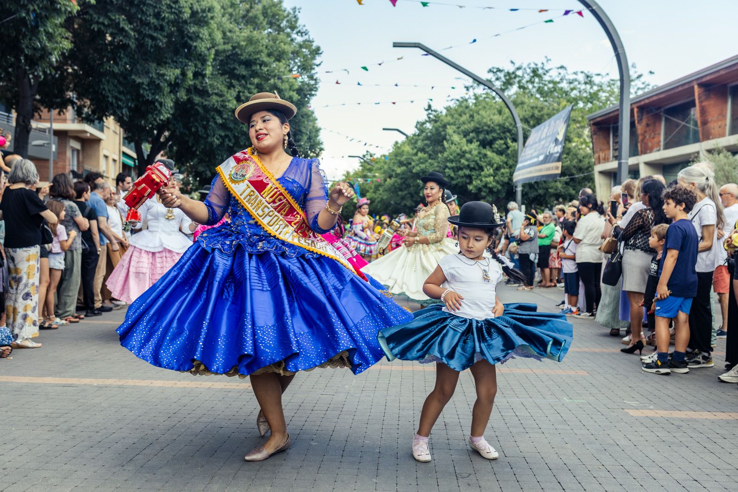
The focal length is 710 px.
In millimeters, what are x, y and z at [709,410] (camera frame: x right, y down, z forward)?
(2557, 1236, 5352)

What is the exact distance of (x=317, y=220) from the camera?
4.24 metres

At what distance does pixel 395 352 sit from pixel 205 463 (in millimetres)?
1218

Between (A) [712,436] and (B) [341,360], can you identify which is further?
(A) [712,436]

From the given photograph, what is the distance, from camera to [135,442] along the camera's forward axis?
425 centimetres

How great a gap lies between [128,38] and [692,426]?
57.1 feet

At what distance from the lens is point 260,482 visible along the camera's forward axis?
11.9 ft

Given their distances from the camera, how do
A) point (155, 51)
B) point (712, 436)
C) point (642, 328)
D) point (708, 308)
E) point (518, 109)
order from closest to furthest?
point (712, 436)
point (708, 308)
point (642, 328)
point (155, 51)
point (518, 109)

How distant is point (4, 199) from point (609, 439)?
6.43m

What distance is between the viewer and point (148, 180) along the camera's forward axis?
3.94 metres

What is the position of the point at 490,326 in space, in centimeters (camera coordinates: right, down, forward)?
(67, 45, 394)

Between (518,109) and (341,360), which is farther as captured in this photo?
(518,109)

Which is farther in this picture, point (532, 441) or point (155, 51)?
point (155, 51)

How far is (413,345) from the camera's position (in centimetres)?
385

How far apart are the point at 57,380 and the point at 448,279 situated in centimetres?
369

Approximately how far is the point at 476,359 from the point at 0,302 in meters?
5.31

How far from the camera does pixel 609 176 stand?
36.8 metres

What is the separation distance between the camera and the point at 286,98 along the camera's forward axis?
29.2 metres

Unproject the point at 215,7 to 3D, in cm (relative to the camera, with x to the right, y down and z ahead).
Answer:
(-443, -690, 2055)

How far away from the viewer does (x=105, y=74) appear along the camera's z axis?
62.8ft

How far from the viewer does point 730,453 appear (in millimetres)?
4262

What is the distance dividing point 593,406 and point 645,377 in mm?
1464

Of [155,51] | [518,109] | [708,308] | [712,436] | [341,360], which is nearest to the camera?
[341,360]
